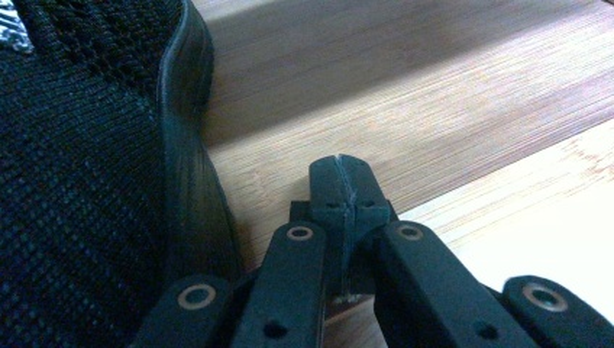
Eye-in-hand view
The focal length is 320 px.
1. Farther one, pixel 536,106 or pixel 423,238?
Pixel 536,106 is farther.
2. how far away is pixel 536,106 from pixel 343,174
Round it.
roughly 10 centimeters
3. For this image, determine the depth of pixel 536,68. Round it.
Roughly 14 centimeters.
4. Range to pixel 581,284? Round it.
The camera is 10 centimeters from pixel 581,284.
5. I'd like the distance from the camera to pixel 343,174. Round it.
Maybe 9 centimeters.
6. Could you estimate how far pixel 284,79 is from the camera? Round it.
I'd estimate 15 centimeters.
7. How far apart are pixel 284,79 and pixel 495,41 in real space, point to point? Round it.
About 11 centimeters apart.
